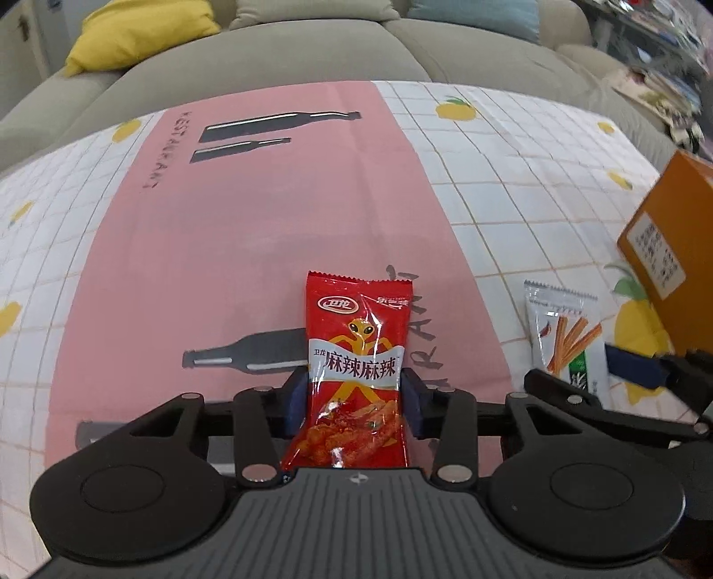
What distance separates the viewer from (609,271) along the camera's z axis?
0.724 ft

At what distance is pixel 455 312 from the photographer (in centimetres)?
19.4

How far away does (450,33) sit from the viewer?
24.19 inches

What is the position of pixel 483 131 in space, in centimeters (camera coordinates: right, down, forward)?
(14.3, -19.1, 32.6)

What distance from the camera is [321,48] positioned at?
0.475m

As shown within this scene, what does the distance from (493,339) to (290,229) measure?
153mm

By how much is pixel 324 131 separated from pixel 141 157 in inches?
8.20

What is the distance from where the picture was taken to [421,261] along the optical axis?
0.705 feet

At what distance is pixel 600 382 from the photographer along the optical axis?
0.509 ft

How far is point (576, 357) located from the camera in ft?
0.534

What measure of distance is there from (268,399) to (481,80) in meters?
0.591

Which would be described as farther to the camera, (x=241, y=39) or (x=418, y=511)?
(x=241, y=39)

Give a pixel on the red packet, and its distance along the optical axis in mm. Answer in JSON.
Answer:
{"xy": [357, 378], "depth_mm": 142}

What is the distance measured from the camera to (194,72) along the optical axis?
17.07 inches

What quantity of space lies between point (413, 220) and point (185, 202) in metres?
0.185

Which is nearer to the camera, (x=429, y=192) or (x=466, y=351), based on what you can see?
(x=466, y=351)

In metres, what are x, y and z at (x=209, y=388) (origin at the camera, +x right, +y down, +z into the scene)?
(-0.081, 0.049, 0.162)

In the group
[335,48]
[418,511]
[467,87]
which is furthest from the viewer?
[335,48]
